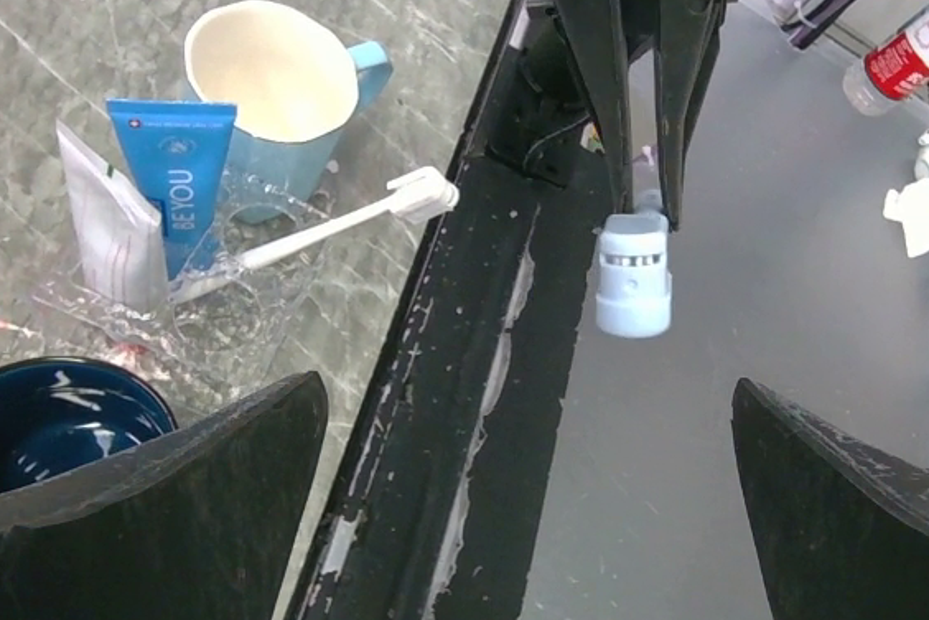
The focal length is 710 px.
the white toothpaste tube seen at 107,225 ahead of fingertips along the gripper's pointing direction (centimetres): 11.4
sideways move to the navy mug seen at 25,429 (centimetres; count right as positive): -23.0
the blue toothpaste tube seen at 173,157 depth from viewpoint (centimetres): 29.8
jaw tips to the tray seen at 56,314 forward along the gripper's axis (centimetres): 14.8
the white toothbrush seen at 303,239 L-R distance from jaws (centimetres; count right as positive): -11.9
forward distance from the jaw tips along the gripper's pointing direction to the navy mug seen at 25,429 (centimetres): 7.3
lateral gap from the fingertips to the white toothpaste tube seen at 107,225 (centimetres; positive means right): -16.7
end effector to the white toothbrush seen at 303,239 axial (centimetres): 16.5
